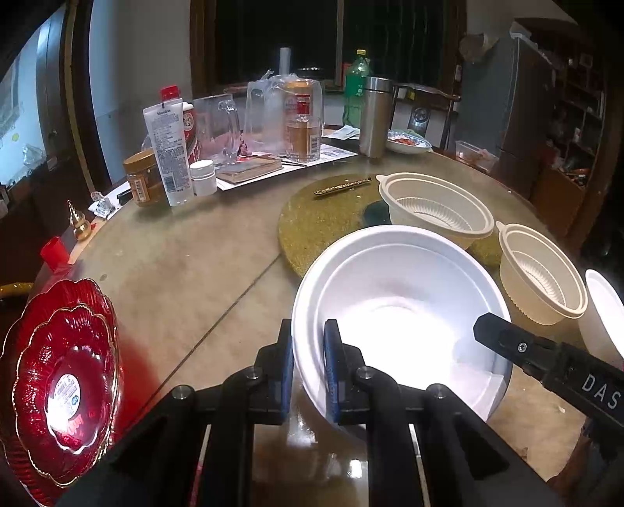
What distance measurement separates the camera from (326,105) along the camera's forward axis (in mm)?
1353

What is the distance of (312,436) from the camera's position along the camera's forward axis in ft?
0.468

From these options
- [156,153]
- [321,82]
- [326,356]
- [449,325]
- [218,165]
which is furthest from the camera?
[321,82]

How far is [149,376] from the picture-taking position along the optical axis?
162 millimetres

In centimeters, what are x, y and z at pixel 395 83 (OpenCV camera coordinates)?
(52.7, -111.2, 110.5)

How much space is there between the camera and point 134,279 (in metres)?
0.243

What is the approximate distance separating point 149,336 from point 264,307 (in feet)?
0.406

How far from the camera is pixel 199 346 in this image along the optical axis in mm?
191

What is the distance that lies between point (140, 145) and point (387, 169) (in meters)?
1.651

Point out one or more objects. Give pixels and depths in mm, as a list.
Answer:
- large white bowl (402, 308): 160 mm
- gold glitter mat (324, 218): 300 mm
- round table (176, 265): 263 mm
- steel flask (374, 113): 426 mm

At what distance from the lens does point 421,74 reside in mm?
1299

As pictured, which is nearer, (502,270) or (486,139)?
(502,270)

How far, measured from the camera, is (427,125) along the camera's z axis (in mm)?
1190

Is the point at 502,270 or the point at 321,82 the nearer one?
the point at 502,270

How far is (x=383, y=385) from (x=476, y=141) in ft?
5.832

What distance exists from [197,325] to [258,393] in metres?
0.164

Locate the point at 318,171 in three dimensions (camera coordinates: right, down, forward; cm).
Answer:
(1.6, -18.2, 44.7)

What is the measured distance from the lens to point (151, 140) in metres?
0.245
